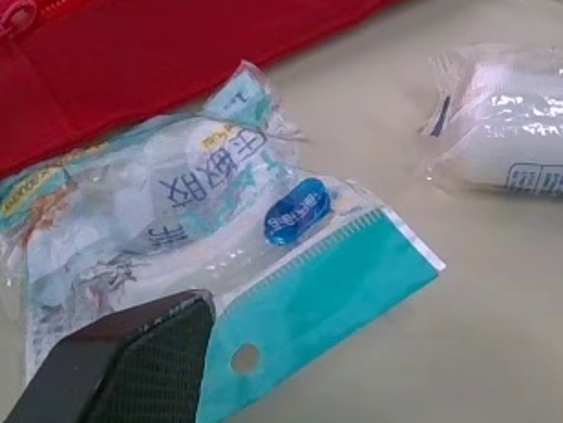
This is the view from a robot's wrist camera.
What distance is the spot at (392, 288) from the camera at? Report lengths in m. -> 0.131
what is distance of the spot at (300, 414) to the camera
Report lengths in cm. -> 13.6
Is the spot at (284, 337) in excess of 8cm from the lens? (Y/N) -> Y
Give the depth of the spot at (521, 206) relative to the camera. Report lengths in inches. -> 6.5
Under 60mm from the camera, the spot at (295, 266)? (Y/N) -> N
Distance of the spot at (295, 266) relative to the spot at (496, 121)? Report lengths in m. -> 0.059
